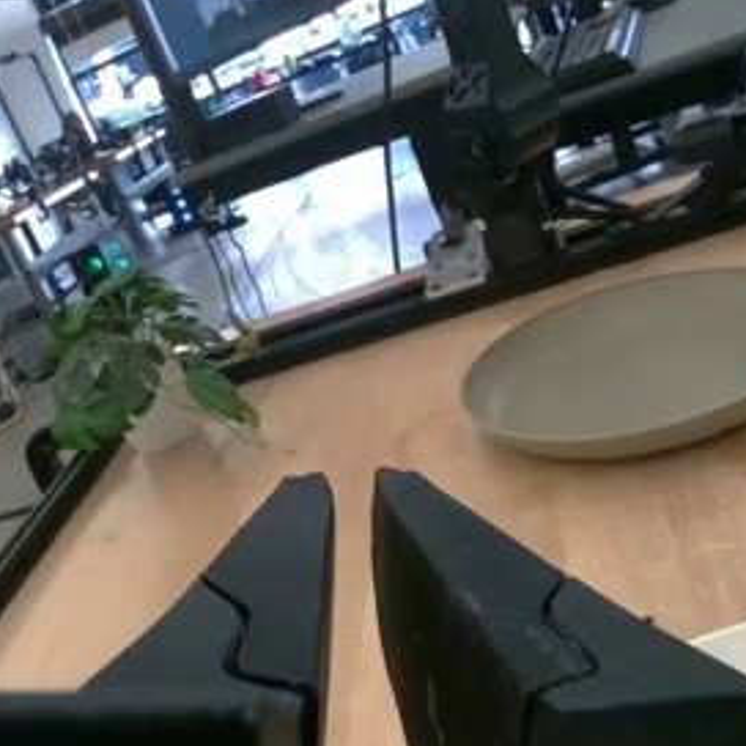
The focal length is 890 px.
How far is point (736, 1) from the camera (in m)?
1.039
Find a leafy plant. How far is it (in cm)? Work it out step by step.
Location: (133, 330)
Endpoints: (57, 369), (220, 345)
Apparent size = sqrt((220 - 57)^2 + (369 - 345)^2) = 165 px
Actual size ≈ 12.4 cm
Distance from the camera = focal length * actual size / apparent size = 890 * 12.4 / 165 = 66.9 cm
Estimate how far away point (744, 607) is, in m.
0.328
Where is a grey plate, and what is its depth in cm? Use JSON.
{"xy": [651, 366], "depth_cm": 50.5}
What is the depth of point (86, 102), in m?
4.446
